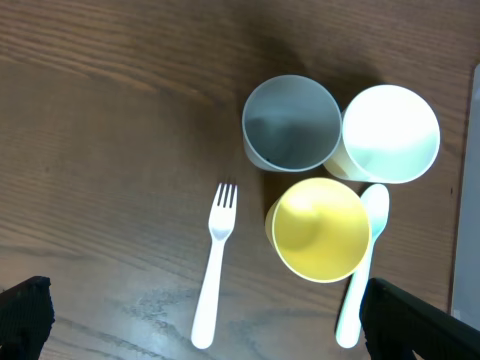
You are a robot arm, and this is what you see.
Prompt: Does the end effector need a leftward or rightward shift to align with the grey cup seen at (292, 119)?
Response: right

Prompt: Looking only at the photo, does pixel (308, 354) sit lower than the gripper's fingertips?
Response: yes

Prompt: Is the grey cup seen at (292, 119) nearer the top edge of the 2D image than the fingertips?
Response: yes

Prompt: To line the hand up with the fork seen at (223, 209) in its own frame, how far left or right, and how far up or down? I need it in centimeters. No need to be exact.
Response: right: 2 cm and down: 10 cm

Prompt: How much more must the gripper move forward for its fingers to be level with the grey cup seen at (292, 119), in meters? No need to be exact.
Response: 0.24 m

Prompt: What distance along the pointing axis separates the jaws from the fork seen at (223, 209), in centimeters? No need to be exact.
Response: 21 cm

